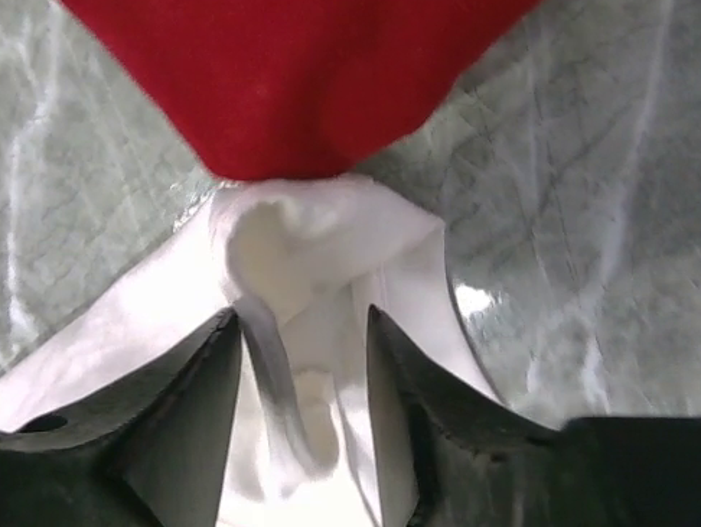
From the lens, the surface at (525, 55) is about 14 cm away.
The distance between the lens and the surface at (333, 197) is 14 cm.
Seen from the camera, the surface at (684, 443) lies at a depth of 3 cm.
In camera coordinates, the surface at (584, 286) has a depth of 15 cm.
The surface at (289, 524) appears at a camera distance of 22 cm.
The range from the camera to the surface at (387, 379) is 11 cm.
The surface at (217, 28) appears at a camera distance of 11 cm.
